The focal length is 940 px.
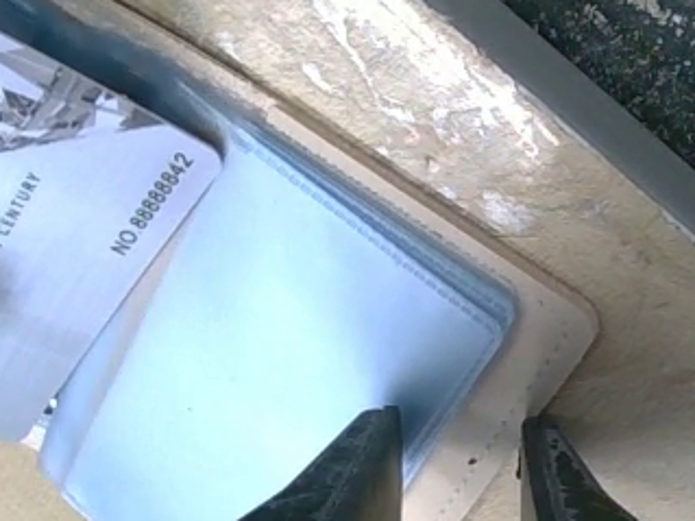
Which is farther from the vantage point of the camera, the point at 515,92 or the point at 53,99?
the point at 53,99

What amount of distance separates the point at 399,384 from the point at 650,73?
6.2 centimetres

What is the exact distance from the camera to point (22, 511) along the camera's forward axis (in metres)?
0.23

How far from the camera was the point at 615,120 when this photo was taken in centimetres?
13.1

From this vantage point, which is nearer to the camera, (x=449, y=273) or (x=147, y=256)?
(x=449, y=273)

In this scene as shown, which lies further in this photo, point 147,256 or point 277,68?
point 147,256

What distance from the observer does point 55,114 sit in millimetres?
146

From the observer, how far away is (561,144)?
0.12m

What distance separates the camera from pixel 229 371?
16.6 centimetres

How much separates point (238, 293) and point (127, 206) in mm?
22

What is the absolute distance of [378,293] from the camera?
146mm

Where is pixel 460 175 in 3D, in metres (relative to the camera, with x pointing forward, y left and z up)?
(0.134, -0.017, 0.012)

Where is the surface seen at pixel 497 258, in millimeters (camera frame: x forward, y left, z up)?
(137, -22, 0)

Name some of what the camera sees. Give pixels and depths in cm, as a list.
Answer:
- silver card [7,219]: 15.8 cm
- pale-blue pocket [290,358]: 15.9 cm

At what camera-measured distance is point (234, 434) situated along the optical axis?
170 mm

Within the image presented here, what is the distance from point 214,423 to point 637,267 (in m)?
0.08

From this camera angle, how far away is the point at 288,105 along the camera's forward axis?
5.64 inches
